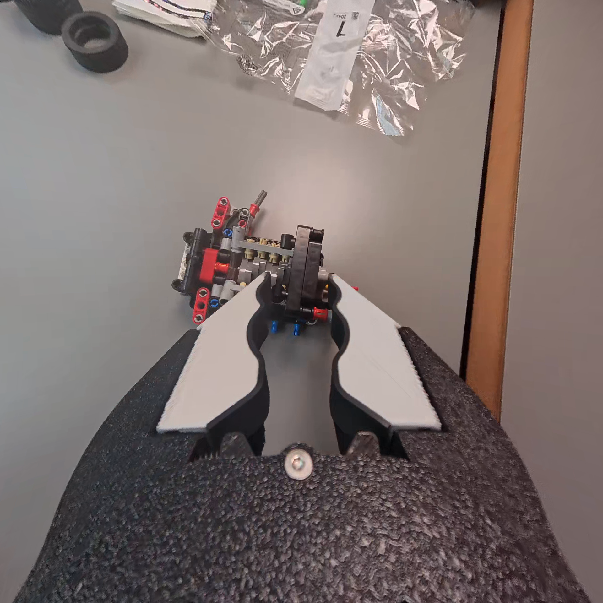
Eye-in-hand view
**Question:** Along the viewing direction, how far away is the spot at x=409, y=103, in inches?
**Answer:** 8.9 in.

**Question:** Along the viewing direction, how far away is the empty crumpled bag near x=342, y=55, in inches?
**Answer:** 8.6 in.

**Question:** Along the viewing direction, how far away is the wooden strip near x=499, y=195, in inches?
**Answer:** 7.8 in.

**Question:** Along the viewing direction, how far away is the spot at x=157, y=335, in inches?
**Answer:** 7.0 in.

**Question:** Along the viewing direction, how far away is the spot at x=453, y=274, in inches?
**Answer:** 8.0 in.

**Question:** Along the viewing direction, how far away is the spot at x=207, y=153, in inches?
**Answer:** 8.1 in.

